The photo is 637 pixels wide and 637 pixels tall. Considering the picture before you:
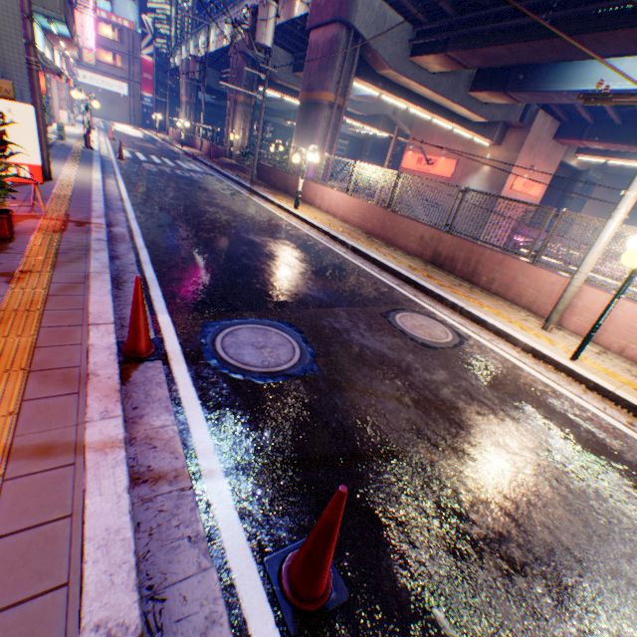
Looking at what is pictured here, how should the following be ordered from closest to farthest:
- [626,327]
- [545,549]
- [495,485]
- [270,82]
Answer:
1. [545,549]
2. [495,485]
3. [626,327]
4. [270,82]

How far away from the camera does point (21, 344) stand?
2.76 m

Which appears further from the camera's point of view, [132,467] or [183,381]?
[183,381]

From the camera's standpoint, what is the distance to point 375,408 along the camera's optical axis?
347 cm

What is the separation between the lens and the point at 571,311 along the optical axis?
6.78 metres

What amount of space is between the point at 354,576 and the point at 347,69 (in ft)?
66.1

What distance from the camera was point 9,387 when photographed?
7.72 feet

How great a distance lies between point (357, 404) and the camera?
11.3 ft

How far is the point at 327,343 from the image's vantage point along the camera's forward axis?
4461 mm

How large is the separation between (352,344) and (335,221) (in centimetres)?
938

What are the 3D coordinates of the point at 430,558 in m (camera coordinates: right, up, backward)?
(0.77, -1.65, -2.19)

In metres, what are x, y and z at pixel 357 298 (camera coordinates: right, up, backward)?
(0.78, 0.41, -6.34)

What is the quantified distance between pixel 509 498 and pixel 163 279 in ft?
17.0

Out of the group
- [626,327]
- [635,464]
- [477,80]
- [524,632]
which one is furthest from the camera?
[477,80]

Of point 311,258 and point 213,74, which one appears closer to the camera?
point 311,258

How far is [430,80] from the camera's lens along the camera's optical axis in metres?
18.2

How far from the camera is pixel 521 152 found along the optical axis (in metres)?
24.7

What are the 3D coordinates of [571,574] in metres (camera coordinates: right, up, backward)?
(1.85, -1.87, -2.33)

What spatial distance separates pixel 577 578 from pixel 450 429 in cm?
141

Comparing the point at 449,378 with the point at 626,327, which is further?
the point at 626,327

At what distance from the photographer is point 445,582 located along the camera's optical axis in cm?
208

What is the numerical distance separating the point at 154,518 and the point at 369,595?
4.59 ft

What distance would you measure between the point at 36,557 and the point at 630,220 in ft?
179
